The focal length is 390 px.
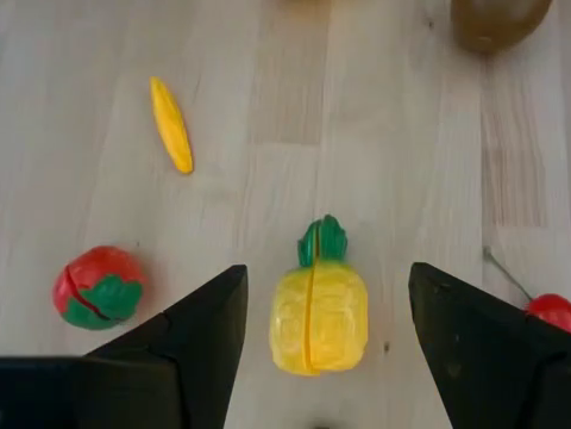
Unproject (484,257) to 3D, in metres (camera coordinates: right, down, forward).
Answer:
(0.109, 0.024, 0.209)

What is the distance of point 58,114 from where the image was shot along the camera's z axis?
0.257 metres

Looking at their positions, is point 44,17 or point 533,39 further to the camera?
point 44,17

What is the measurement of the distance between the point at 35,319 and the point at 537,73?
0.335 meters

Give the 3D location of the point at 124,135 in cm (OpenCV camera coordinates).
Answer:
(-10.4, -5.1, 24.9)

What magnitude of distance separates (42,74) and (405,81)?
24.5cm

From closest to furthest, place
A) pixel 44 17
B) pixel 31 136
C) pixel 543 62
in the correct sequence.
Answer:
1. pixel 543 62
2. pixel 31 136
3. pixel 44 17

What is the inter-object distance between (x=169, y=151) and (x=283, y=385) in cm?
15.0

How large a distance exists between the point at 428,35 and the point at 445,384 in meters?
0.230

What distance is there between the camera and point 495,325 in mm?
69

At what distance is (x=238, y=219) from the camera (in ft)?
0.747

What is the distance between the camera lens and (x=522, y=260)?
0.207 meters

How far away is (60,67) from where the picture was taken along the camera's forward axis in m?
0.266

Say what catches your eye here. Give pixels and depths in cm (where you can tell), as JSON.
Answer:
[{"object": "red fruit", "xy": [98, 286], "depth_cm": 18.7}, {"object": "brown kiwi", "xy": [496, 16]}, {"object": "cherry", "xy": [554, 312], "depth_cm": 18.3}, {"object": "yellow banana", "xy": [171, 123], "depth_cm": 23.5}]

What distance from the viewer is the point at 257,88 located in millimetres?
247

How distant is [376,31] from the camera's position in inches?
9.80

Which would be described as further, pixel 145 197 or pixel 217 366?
pixel 145 197

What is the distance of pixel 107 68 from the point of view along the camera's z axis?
262 mm
